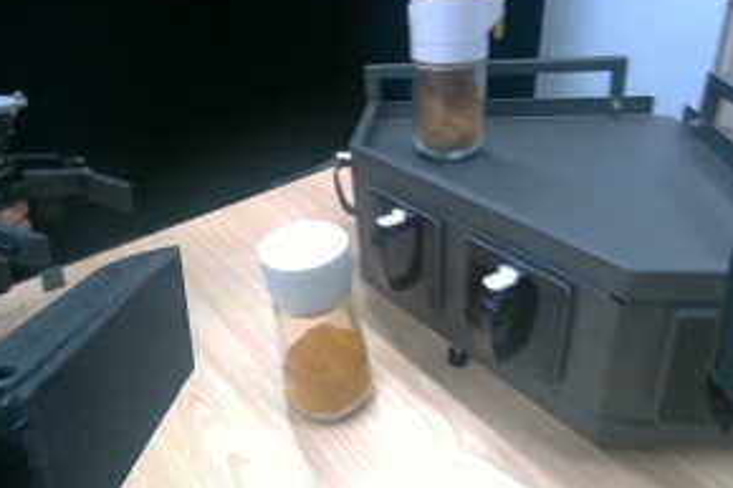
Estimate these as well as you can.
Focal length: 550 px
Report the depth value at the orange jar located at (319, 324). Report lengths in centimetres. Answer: 36.2 cm
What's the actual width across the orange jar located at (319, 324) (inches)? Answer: 2.0 in
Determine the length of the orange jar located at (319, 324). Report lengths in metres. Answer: 0.141 m
